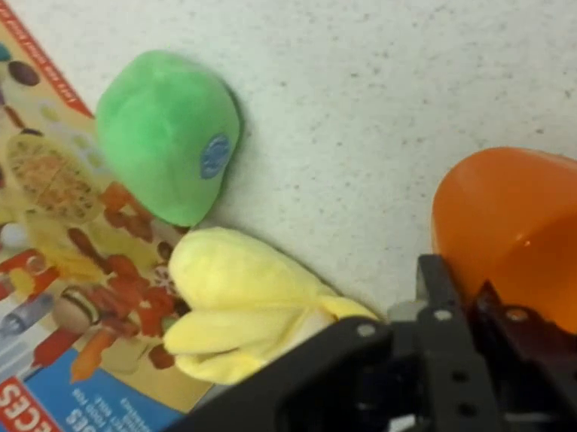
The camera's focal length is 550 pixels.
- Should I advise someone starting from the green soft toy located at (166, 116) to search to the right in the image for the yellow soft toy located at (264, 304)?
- Yes.
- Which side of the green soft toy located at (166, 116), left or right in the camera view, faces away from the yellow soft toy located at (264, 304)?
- Left.
